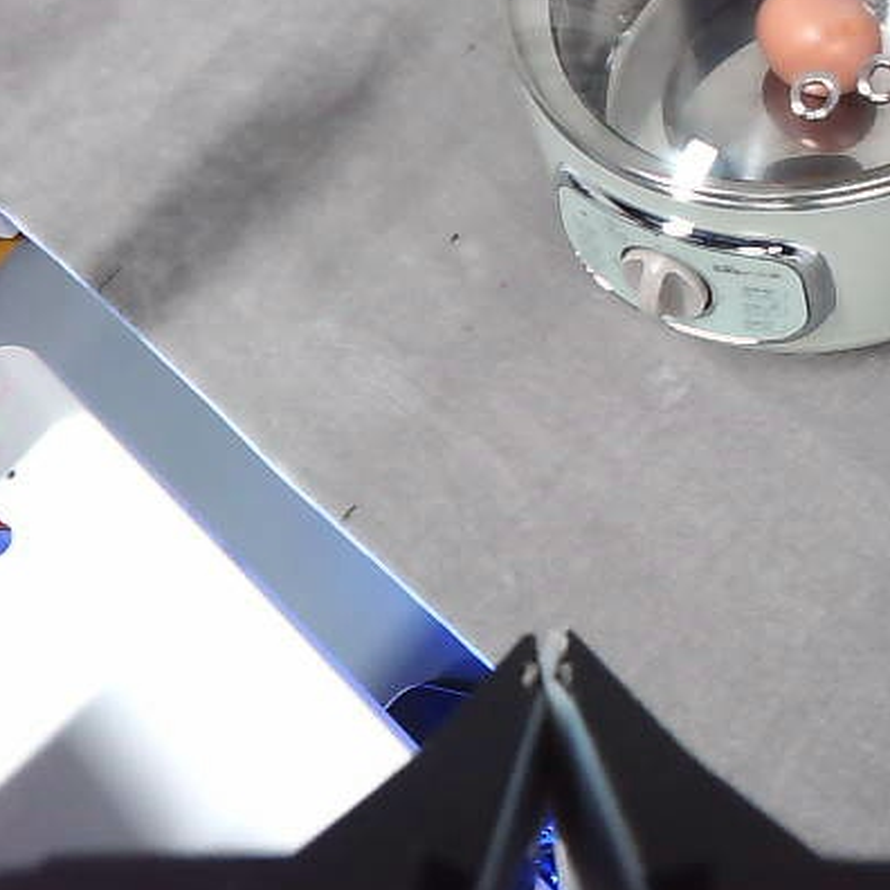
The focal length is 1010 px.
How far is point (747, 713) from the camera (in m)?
0.426
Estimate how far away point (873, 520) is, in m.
0.440
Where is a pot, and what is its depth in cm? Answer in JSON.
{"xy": [754, 225], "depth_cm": 36.1}
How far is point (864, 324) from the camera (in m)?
0.416
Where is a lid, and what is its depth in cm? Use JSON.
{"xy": [634, 19], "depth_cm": 48.7}
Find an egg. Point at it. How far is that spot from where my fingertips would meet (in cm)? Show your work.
Where the fingertips would meet: pixel (549, 659), depth ≈ 13.4 cm
Egg: pixel (814, 23), depth ≈ 41.9 cm
Forward = object depth - fingertip depth = 41.9 - 13.4 = 28.5 cm
Right of the fingertips ≈ 10.9 cm
Down from the fingertips ≈ -20.7 cm
Total distance = sqrt(forward^2 + right^2 + down^2) = sqrt(28.5^2 + 10.9^2 + (-20.7)^2) = 36.9 cm
